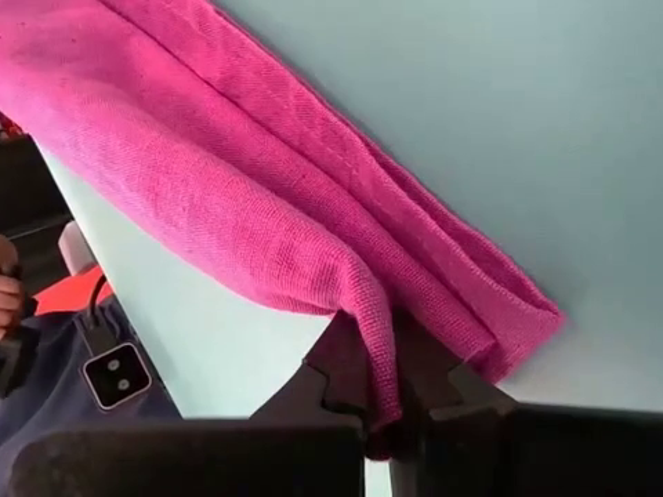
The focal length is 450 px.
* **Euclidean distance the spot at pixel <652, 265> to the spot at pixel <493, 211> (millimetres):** 28
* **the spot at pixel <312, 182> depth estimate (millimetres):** 118
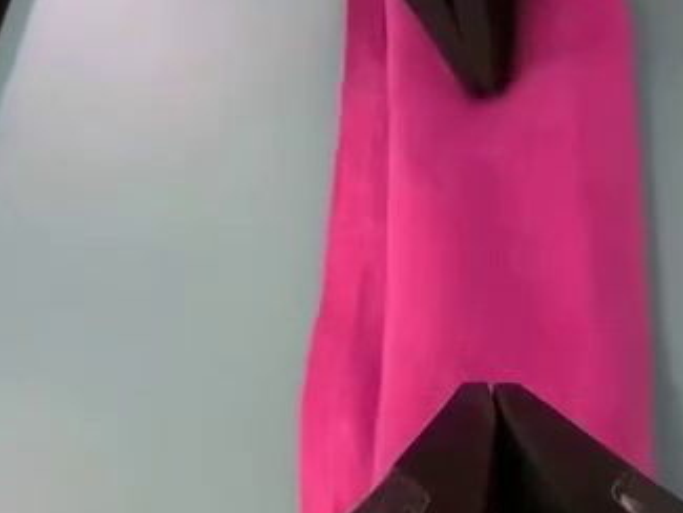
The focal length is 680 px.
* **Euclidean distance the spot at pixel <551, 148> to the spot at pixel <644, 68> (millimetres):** 31
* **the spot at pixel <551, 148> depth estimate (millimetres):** 181
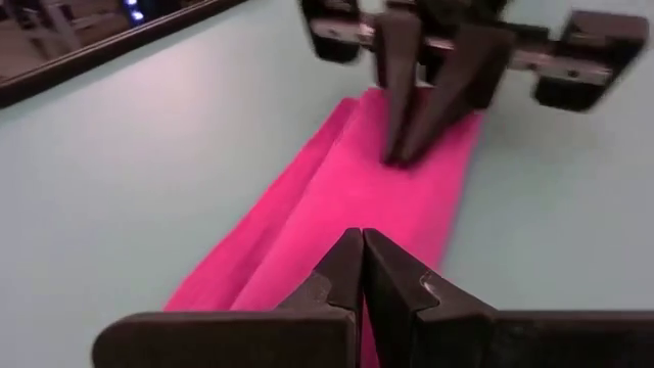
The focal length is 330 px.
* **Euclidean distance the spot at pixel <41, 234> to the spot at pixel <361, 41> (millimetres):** 234
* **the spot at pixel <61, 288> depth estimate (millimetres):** 170
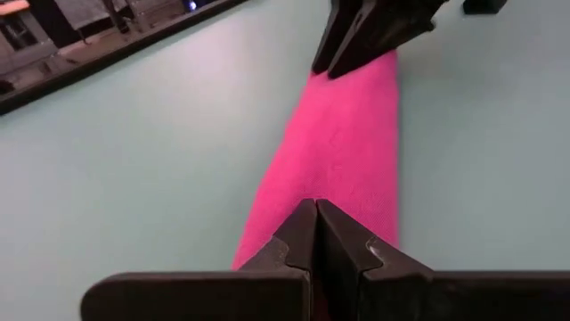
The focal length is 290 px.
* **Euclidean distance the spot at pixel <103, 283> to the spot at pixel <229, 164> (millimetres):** 178
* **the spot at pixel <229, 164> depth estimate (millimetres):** 212
